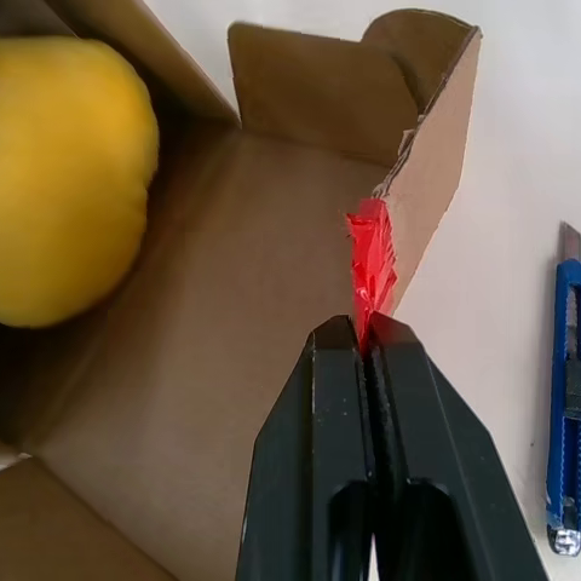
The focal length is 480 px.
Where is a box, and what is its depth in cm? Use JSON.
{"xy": [137, 402], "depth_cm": 17.9}
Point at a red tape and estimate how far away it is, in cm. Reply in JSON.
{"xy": [370, 239], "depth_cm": 8.3}
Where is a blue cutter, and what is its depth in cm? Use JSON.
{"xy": [567, 460], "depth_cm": 17.7}
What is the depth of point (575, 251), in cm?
21.0
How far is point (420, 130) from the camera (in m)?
0.10
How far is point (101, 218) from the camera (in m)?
0.17
